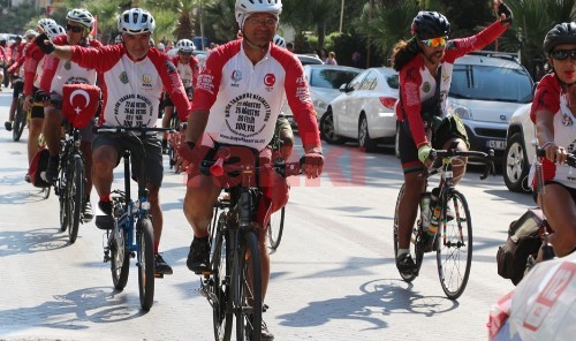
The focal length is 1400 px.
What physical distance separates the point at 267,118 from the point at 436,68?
8.18 ft

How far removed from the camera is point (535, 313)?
3.48 m

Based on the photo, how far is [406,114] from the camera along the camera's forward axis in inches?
379

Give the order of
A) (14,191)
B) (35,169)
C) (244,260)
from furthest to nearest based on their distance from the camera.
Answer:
(14,191)
(35,169)
(244,260)

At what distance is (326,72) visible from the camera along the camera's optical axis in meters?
29.6

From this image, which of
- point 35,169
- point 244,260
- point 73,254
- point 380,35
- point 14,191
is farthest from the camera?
point 380,35

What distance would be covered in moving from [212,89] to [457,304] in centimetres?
277

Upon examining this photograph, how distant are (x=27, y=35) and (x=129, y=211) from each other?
17.1 meters

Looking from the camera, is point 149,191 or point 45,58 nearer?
point 149,191

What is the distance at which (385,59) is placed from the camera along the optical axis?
1611 inches

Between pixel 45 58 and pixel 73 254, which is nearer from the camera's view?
pixel 73 254

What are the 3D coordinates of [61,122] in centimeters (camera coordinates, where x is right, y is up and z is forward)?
(-214, 45, 1321)

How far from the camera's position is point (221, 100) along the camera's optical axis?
7.57 m

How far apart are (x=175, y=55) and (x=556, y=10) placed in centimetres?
880

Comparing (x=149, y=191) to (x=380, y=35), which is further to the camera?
(x=380, y=35)

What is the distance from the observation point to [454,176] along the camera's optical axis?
9.63 meters

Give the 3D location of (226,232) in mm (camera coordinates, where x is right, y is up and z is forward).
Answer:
(-319, -319, 7259)

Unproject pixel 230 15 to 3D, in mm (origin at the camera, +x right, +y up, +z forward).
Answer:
(-2239, 6085, 55043)

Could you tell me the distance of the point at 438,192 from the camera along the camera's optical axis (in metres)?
9.76

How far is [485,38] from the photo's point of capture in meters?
10.3

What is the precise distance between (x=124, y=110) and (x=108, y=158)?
0.50 m

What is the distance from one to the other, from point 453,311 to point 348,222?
4697 mm

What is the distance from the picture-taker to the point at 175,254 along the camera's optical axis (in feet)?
37.0
